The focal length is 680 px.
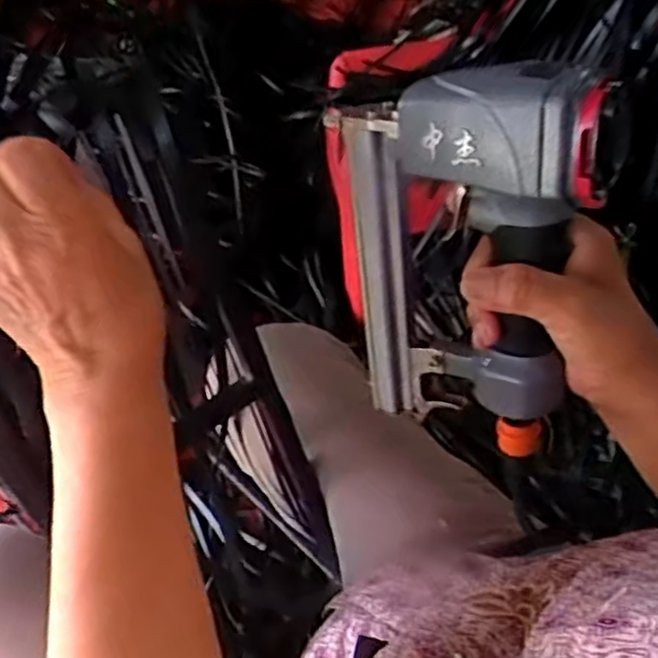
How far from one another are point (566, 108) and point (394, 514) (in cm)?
36.1

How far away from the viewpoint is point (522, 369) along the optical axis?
1.303 feet

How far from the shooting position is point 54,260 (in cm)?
30.6

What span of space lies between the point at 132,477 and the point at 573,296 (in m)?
0.243

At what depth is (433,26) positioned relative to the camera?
121.3 centimetres

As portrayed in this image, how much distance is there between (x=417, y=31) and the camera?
50.18 inches

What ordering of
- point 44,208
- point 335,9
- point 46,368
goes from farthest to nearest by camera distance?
point 335,9 → point 46,368 → point 44,208

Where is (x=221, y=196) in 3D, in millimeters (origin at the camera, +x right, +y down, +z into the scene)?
(-207, -255, 1316)

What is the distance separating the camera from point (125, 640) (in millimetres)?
312

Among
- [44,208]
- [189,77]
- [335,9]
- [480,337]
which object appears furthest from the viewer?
[335,9]

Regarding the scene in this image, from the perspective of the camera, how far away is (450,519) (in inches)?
21.70

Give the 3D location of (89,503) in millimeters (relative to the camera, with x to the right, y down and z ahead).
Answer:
(-113, 83, 322)

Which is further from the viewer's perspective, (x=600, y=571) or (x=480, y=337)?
(x=480, y=337)

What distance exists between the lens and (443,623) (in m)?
0.378

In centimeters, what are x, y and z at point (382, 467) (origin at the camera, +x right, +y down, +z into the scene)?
(4.5, 11.7, 57.8)

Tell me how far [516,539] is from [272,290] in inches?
27.92

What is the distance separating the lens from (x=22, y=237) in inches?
11.94

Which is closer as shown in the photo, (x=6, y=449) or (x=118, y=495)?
(x=118, y=495)

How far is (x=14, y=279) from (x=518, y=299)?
0.245 metres

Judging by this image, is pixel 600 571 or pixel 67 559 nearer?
pixel 67 559

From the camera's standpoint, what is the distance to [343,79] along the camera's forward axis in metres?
1.062

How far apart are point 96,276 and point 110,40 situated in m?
1.541

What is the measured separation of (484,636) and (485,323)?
170 mm
